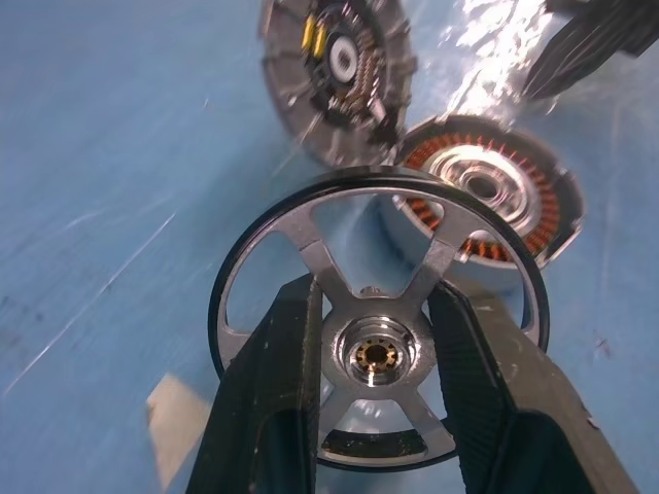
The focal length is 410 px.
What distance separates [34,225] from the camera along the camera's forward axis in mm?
186

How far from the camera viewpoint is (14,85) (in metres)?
0.231

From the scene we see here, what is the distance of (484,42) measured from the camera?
314 mm

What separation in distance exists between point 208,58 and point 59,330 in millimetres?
190

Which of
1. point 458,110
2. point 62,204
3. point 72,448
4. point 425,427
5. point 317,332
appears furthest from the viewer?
point 458,110

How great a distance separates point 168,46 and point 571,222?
262 millimetres

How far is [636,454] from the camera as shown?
163mm

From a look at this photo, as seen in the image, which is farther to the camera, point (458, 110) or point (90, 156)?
point (458, 110)

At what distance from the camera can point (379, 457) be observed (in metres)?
0.108

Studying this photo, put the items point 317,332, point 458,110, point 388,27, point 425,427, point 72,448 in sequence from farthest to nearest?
1. point 458,110
2. point 388,27
3. point 72,448
4. point 425,427
5. point 317,332

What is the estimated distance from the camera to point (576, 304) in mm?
201

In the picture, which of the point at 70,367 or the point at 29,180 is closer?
the point at 70,367

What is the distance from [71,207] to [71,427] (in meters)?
0.103

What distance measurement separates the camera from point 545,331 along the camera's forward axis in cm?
9.7

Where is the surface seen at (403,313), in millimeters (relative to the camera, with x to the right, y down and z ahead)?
(16, 15, 95)

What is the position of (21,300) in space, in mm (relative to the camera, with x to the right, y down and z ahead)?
(-131, 21, 167)

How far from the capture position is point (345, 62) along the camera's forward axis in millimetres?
156

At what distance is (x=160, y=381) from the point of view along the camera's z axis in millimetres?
156

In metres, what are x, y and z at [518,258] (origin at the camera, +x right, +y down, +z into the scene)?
(0.042, 0.002, 0.091)

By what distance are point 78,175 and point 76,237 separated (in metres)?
0.038

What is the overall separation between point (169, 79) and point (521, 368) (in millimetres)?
258

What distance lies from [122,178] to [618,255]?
267 mm

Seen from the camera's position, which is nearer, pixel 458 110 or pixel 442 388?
pixel 442 388
